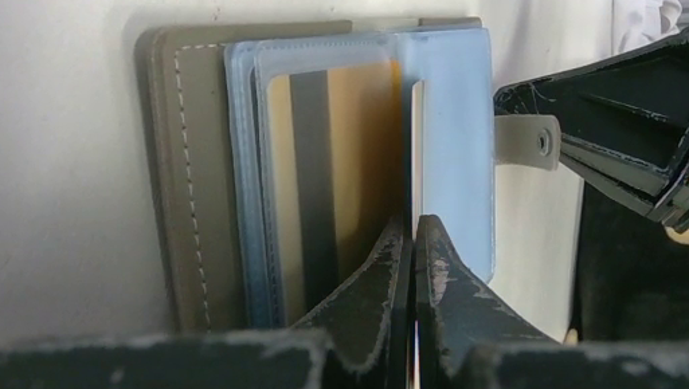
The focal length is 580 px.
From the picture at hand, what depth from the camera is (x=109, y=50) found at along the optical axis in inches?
3.44

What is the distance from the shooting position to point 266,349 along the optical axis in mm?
35

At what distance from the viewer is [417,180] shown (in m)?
0.155

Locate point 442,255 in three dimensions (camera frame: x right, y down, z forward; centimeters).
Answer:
(1.9, 1.2, 11.2)

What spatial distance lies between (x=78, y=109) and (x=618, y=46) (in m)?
0.703

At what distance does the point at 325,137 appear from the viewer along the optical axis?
0.405 feet

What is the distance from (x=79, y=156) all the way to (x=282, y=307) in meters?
0.048

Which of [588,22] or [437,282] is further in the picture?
[588,22]

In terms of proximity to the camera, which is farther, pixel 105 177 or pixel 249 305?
pixel 249 305

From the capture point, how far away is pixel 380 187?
146 mm

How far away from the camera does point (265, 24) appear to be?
0.372 ft

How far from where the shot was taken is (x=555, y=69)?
0.366 m

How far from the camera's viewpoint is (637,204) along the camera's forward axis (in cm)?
22.4

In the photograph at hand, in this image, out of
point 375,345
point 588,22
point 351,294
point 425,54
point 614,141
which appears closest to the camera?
point 375,345

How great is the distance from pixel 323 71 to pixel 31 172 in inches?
2.30

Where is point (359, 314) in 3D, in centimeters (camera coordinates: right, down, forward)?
(0.2, 1.7, 8.6)

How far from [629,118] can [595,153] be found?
0.78 inches

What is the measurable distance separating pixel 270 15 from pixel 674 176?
15.7 cm

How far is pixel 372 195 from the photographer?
143mm

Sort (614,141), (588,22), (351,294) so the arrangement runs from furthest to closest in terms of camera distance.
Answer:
(588,22)
(614,141)
(351,294)

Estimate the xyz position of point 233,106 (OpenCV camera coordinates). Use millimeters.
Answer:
(-19, -15, 102)

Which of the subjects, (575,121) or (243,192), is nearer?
(243,192)

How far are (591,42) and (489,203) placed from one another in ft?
1.250
